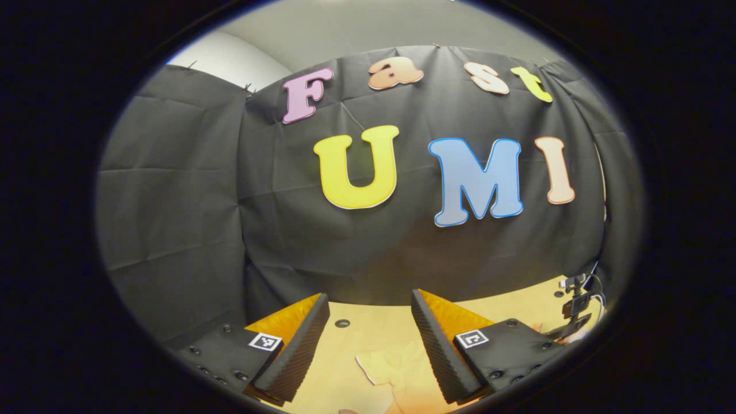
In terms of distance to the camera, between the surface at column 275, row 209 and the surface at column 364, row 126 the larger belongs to the surface at column 275, row 209.
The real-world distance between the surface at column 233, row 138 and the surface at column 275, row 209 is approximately 21.0 inches.
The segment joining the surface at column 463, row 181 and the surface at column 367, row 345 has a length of 26.7 inches.
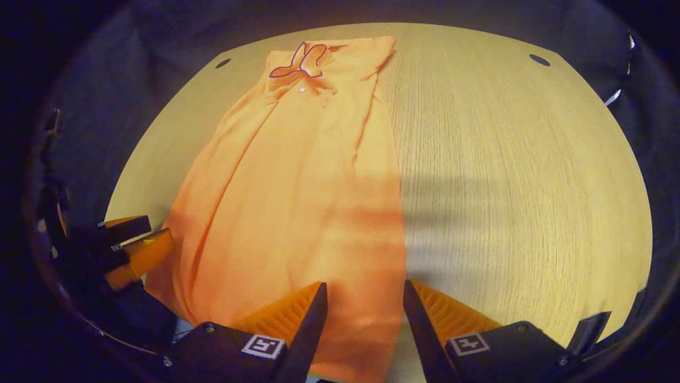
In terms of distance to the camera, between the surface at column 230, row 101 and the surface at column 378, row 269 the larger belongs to the surface at column 230, row 101.
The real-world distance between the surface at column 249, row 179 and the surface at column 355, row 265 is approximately 5.7 inches.
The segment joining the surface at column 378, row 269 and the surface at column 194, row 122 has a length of 16.2 inches.
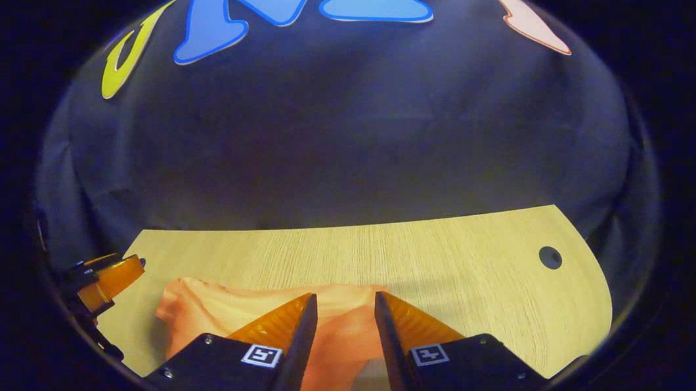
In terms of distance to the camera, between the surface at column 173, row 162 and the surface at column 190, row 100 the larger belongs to the surface at column 173, row 162.
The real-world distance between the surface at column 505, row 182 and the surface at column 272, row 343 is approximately 15.4 inches.
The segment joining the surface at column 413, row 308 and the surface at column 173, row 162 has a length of 16.9 inches.
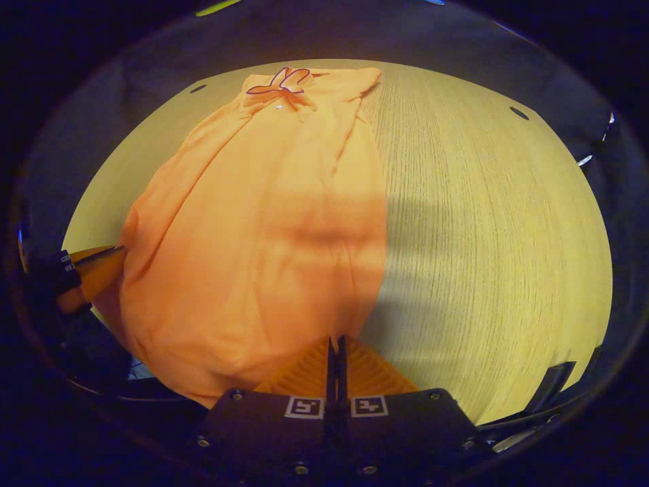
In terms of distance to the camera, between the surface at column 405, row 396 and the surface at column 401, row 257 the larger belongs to the surface at column 401, row 257.
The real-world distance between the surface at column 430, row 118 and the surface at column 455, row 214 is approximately 6.6 inches.
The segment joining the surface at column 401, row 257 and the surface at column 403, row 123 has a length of 7.2 inches.
